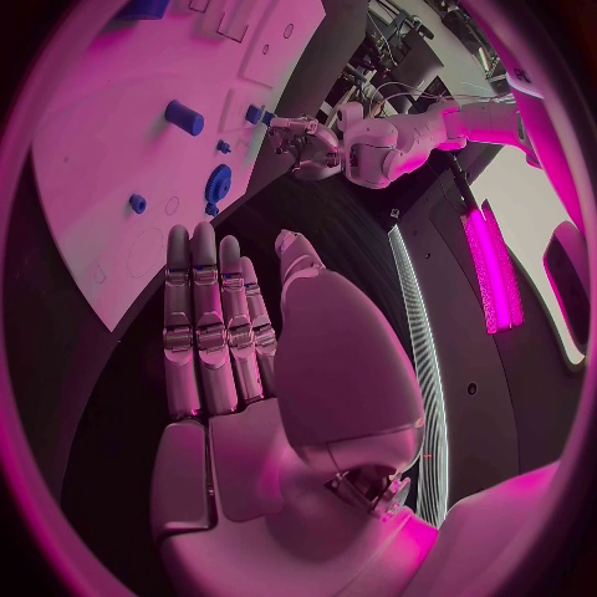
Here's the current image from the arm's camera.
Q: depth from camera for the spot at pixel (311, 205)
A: 140.6 centimetres
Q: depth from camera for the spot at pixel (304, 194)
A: 142.6 centimetres
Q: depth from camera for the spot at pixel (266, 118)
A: 23.6 centimetres
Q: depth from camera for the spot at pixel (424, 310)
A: 136.6 centimetres
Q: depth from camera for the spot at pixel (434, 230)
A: 161.1 centimetres
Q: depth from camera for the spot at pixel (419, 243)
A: 179.6 centimetres
